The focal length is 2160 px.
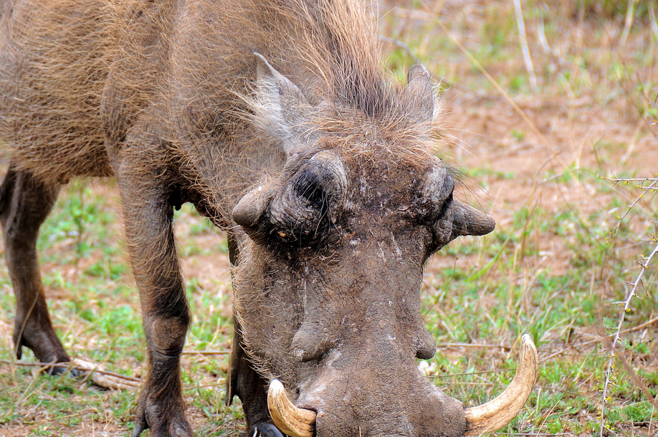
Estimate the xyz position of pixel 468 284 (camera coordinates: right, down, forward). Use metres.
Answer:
(0.60, 0.28, 9.24)

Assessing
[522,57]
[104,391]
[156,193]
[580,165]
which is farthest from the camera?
[522,57]

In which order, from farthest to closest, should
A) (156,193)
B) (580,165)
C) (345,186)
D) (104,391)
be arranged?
(580,165) > (104,391) > (156,193) > (345,186)

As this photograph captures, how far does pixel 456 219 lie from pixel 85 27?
1.88 meters

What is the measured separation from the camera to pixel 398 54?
13322 millimetres

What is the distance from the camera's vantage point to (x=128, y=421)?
7.30 m

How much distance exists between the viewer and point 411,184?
5705 mm

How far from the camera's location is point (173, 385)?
6.76m

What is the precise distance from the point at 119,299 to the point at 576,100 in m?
3.78

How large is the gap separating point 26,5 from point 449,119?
205 inches

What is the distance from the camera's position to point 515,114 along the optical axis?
42.0 feet

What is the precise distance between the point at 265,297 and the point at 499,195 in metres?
5.02

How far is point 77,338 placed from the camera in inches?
356

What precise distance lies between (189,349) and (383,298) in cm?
310

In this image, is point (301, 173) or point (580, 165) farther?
point (580, 165)

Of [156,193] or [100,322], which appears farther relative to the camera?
[100,322]

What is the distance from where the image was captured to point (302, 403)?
537cm

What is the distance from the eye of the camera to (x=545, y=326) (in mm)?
8305

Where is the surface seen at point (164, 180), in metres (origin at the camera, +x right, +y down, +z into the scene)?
(-0.52, -0.12, 6.77)

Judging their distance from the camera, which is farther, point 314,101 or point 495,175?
point 495,175

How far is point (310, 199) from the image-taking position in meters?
5.57

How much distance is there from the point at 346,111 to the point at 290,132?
0.17m

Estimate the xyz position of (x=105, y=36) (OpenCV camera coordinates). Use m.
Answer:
(-0.74, -0.60, 7.09)
